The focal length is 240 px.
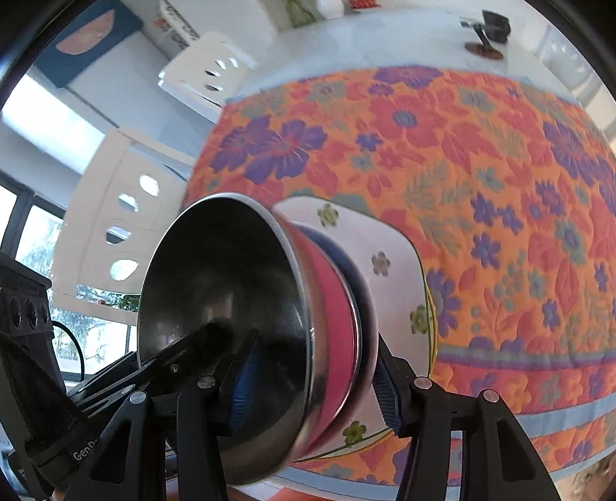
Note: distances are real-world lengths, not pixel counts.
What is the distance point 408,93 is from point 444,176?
0.16 m

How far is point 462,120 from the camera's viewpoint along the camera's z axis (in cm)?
21.5

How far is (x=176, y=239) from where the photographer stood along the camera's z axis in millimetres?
111

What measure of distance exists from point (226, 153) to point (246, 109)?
11.7 centimetres

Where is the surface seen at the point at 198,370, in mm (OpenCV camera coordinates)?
(-59, 63, 108)

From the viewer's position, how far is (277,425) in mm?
92

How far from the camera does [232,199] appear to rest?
0.09 meters

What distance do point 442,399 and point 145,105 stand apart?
1173 mm

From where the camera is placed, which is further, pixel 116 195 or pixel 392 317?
pixel 116 195

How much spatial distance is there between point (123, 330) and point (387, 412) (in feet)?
6.07

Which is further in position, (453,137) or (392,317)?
(453,137)

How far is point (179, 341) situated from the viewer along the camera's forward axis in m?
0.11

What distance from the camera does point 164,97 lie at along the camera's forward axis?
77.7 cm

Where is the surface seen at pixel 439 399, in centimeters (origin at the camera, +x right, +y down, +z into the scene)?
(4.4, 4.8, 5.9)

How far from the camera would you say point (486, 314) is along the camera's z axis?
0.14 meters

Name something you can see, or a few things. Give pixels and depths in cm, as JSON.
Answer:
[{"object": "shiny steel bowl", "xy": [228, 294], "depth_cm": 13.2}, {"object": "white flowered plate", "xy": [389, 247], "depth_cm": 15.1}]

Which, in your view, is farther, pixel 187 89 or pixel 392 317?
pixel 187 89

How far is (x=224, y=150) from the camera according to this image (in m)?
0.34
